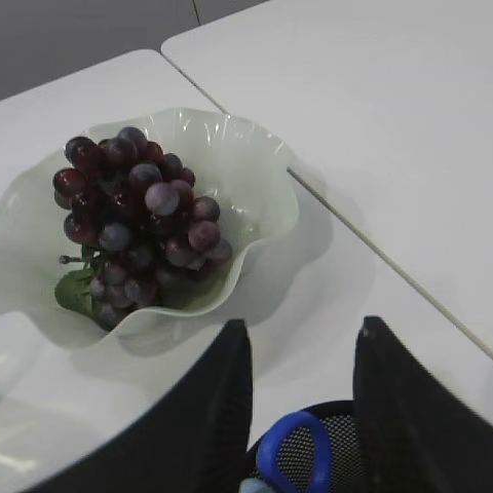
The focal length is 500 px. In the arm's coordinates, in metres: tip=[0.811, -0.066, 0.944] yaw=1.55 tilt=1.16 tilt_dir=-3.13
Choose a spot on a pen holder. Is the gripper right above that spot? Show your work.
Pen holder: pixel (336, 406)
Where the gripper would land: (312, 439)
Offset right in the picture ≈ 0.009 m
Offset up in the picture ≈ 0.010 m
Picture right, in the arm's axes = (cos(yaw), sin(yaw)) = (cos(1.55), sin(1.55)) = (0.021, 1.000)
Picture up, in the arm's axes = (-sin(yaw), cos(yaw)) = (-1.000, 0.021)
Move = offset right * picture right + offset up * picture up = 0.009 * (0.021, 1.000) + 0.010 * (-1.000, 0.021) = (-0.010, 0.009) m
Target = tip + move = (0.811, -0.066) + (-0.010, 0.009) = (0.801, -0.057) m
Distance to move = sqrt((-0.010)^2 + 0.009^2) = 0.013 m
Lined up (within 0.02 m)? 0.013 < 0.02, so yes
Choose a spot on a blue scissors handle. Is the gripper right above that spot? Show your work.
Blue scissors handle: pixel (293, 419)
Where the gripper would land: (312, 439)
Offset right in the picture ≈ -0.006 m
Offset up in the picture ≈ 0.004 m
Picture right, in the arm's axes = (cos(yaw), sin(yaw)) = (cos(1.55), sin(1.55)) = (0.021, 1.000)
Picture up, in the arm's axes = (-sin(yaw), cos(yaw)) = (-1.000, 0.021)
Move = offset right * picture right + offset up * picture up = -0.006 * (0.021, 1.000) + 0.004 * (-1.000, 0.021) = (-0.004, -0.006) m
Target = tip + move = (0.811, -0.066) + (-0.004, -0.006) = (0.807, -0.072) m
Distance to move = sqrt((-0.004)^2 + (-0.006)^2) = 0.007 m
Lined up (within 0.02 m)? 0.007 < 0.02, so yes
